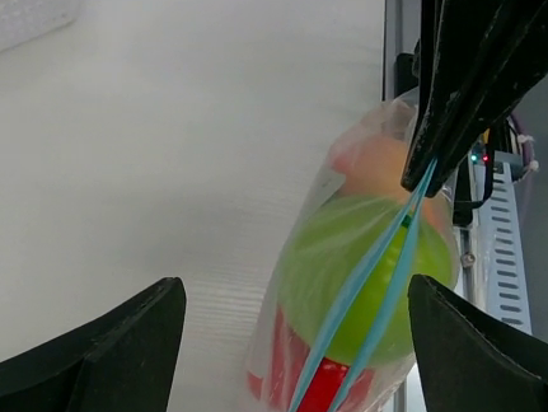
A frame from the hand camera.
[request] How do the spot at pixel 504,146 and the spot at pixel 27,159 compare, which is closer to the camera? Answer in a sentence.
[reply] When the spot at pixel 504,146 and the spot at pixel 27,159 are compared by distance to the camera, the closer is the spot at pixel 27,159.
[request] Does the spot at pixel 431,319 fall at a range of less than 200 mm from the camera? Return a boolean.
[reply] true
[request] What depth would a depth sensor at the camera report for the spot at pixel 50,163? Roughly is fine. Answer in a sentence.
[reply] From where the picture was taken, the spot at pixel 50,163 is about 423 mm away.
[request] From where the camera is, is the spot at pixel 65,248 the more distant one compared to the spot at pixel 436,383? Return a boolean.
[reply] true
